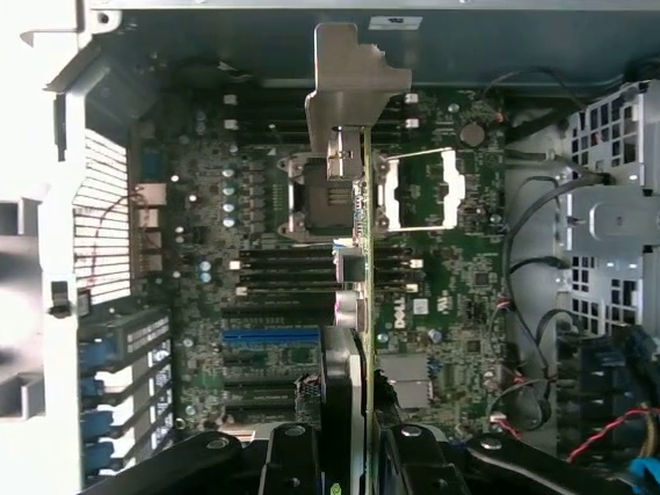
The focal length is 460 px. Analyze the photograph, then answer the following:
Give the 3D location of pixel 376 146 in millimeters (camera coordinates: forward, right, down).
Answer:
(388, 39, -85)

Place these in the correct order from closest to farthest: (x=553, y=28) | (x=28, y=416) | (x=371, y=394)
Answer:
(x=371, y=394) → (x=553, y=28) → (x=28, y=416)

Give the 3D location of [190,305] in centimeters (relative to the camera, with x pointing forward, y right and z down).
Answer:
(38.3, -11.8, 4.9)

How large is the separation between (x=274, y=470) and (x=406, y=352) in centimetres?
31.7

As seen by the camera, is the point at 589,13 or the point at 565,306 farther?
the point at 565,306

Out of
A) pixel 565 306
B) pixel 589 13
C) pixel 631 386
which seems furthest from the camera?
pixel 565 306

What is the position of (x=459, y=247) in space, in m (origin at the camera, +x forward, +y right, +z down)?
(0.393, 0.111, 0.000)

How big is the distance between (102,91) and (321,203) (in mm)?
182

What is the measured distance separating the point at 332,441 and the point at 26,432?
0.395 m

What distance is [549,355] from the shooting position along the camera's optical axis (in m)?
0.390

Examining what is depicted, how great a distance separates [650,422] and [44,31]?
0.437 meters

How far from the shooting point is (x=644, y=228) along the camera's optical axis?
31.8 cm

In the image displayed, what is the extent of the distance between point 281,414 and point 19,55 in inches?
15.25

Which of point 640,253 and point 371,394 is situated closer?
point 371,394

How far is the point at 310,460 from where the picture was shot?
0.091m

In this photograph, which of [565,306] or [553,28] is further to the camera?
[565,306]

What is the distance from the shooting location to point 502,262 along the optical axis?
393 mm

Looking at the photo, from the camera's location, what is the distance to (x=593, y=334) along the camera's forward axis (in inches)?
14.72

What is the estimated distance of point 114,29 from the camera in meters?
0.238

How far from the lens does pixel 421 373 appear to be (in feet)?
1.267

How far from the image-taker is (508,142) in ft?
1.335

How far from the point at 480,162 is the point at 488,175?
1.3 centimetres

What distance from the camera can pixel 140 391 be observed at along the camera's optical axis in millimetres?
312
